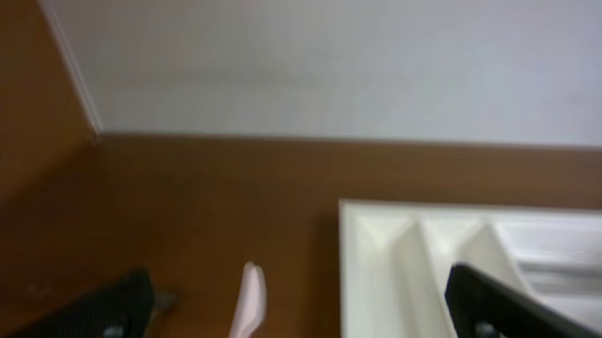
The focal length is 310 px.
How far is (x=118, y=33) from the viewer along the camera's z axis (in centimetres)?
57.9

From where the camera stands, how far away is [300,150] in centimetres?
60.8

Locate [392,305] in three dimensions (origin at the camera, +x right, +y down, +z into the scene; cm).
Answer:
(9.6, 14.4, 32.4)

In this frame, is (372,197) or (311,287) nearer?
(311,287)

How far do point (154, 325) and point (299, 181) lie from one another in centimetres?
28.9

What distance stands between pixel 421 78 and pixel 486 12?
13.8cm

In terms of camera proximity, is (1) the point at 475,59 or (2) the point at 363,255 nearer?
(2) the point at 363,255

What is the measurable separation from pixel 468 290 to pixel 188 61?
62.0 centimetres

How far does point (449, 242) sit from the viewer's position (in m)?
0.384

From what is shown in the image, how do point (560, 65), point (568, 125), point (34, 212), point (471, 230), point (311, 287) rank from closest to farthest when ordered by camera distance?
1. point (311, 287)
2. point (471, 230)
3. point (34, 212)
4. point (560, 65)
5. point (568, 125)

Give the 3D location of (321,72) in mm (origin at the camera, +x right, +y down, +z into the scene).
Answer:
(38, -180, 579)

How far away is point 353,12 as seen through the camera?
1.711ft

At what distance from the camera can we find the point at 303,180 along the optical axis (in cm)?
52.4

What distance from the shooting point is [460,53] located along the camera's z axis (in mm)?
537

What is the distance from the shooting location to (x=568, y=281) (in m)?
0.342

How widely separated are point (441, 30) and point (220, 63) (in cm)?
39.5

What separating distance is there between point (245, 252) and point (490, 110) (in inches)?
20.30

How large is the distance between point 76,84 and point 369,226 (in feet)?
2.154

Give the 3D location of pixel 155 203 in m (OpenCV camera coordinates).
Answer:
(-0.224, 0.053, 0.479)

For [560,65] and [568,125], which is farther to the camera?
[568,125]

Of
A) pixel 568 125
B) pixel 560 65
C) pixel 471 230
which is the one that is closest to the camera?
pixel 471 230

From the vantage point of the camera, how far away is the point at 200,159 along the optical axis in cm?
58.7

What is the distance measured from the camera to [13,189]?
20.41 inches
